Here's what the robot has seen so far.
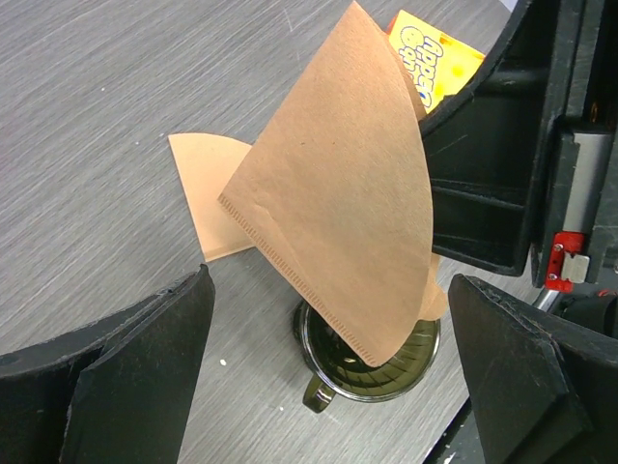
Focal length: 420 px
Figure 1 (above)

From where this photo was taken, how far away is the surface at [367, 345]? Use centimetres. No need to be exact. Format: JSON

{"answer_cm": 19}

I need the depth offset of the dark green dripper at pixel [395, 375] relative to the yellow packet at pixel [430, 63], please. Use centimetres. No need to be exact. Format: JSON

{"answer_cm": -10}

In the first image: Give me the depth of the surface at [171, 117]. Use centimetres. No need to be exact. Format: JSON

{"answer_cm": 39}

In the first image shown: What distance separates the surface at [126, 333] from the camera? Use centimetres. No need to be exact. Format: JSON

{"answer_cm": 9}

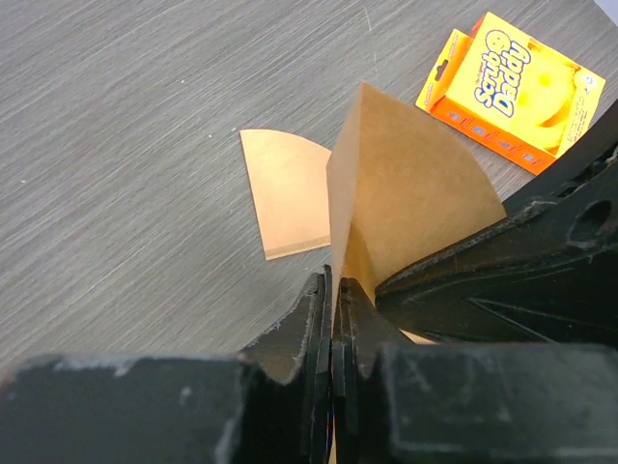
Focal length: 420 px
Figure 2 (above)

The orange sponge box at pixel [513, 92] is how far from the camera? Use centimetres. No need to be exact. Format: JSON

{"answer_cm": 37}

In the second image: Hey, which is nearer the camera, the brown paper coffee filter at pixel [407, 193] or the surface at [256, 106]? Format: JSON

{"answer": "brown paper coffee filter at pixel [407, 193]"}

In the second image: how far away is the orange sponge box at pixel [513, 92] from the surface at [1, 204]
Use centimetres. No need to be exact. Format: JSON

{"answer_cm": 45}

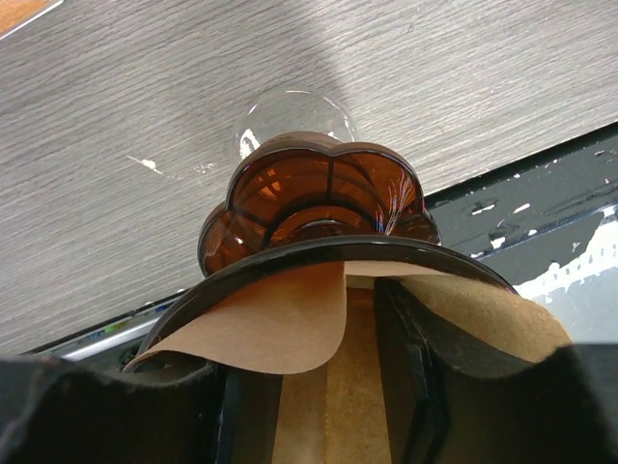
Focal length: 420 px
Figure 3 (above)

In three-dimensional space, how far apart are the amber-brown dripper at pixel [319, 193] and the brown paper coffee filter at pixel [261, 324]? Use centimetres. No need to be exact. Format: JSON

{"answer_cm": 6}

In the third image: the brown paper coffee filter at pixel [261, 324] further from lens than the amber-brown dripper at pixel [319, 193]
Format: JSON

{"answer": false}

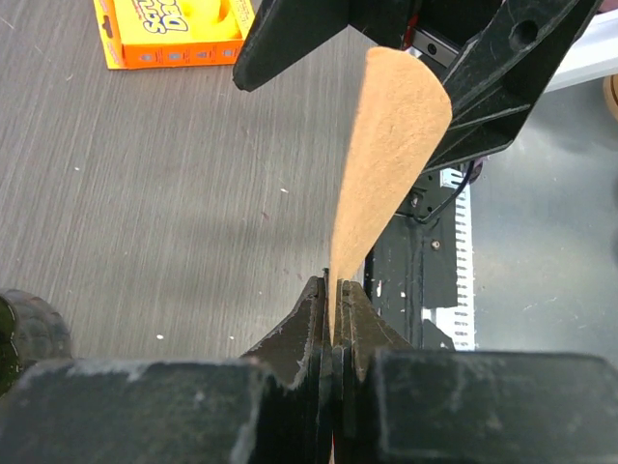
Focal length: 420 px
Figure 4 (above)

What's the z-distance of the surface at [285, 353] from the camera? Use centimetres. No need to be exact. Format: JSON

{"answer_cm": 8}

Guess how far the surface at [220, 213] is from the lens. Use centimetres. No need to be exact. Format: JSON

{"answer_cm": 43}

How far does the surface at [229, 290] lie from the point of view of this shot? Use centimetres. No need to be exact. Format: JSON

{"answer_cm": 41}

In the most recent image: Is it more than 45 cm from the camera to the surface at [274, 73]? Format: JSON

{"answer": false}

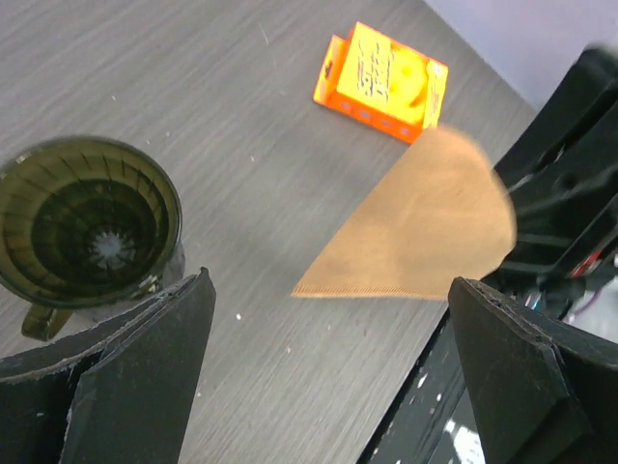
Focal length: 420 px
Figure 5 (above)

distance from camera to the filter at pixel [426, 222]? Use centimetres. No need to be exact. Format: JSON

{"answer_cm": 18}

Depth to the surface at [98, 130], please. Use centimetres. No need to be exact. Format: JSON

{"answer_cm": 44}

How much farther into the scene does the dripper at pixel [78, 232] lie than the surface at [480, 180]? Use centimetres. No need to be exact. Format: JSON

{"answer_cm": 14}

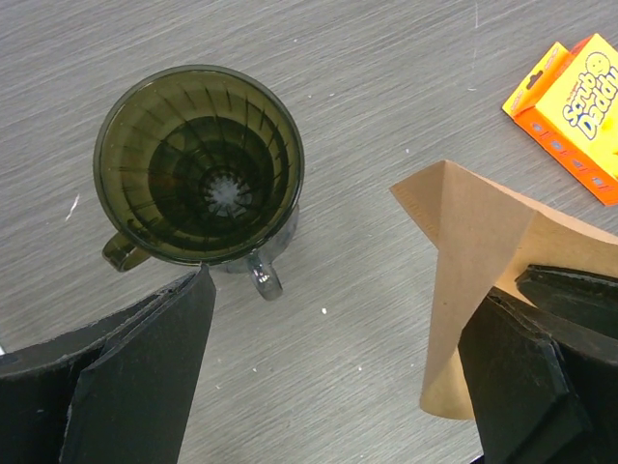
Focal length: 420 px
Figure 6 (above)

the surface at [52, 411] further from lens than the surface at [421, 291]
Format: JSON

{"answer": false}

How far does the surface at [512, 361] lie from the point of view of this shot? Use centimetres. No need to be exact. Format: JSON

{"answer_cm": 10}

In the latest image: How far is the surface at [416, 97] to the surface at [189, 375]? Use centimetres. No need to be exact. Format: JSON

{"answer_cm": 36}

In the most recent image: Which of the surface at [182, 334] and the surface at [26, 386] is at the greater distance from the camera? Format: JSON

{"answer": "surface at [182, 334]"}

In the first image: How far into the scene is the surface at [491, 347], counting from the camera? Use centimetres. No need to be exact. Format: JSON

{"answer_cm": 11}

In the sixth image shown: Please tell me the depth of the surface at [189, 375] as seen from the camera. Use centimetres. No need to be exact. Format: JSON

{"answer_cm": 13}

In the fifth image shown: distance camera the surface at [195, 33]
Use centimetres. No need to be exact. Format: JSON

{"answer_cm": 49}

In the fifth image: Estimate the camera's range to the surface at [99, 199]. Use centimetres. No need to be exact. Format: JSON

{"answer_cm": 30}

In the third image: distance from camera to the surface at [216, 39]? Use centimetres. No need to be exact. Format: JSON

{"answer_cm": 25}

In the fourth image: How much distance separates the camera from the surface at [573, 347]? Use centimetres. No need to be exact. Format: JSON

{"answer_cm": 49}

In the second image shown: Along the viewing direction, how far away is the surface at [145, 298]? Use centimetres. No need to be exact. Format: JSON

{"answer_cm": 35}

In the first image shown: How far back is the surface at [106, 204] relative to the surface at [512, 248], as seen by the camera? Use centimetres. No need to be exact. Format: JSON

{"answer_cm": 23}

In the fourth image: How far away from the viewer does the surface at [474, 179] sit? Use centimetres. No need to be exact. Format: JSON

{"answer_cm": 52}

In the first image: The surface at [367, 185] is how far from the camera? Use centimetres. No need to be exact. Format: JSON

{"answer_cm": 16}

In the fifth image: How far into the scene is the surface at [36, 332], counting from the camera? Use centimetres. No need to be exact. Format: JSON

{"answer_cm": 25}

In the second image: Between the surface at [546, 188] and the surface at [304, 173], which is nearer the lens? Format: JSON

{"answer": "surface at [546, 188]"}

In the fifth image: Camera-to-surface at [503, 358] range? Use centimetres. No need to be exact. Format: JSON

{"answer_cm": 10}

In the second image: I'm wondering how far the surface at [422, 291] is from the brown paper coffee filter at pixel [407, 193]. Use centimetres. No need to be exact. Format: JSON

{"answer_cm": 3}

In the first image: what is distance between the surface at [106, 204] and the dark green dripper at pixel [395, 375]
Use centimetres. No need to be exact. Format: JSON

{"answer_cm": 27}

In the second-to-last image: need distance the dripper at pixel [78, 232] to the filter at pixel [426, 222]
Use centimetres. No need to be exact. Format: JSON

{"answer_cm": 25}

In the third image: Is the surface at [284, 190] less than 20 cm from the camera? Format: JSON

{"answer": true}

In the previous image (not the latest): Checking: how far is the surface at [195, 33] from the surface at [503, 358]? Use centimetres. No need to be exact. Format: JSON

{"answer_cm": 50}

